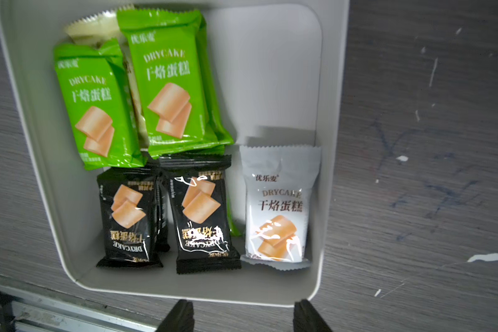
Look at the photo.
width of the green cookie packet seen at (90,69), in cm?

4.4 cm.

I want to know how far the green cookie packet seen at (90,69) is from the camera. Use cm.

13.4 cm.

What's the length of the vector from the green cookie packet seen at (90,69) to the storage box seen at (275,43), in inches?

4.9 in.

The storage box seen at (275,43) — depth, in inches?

5.9 in.

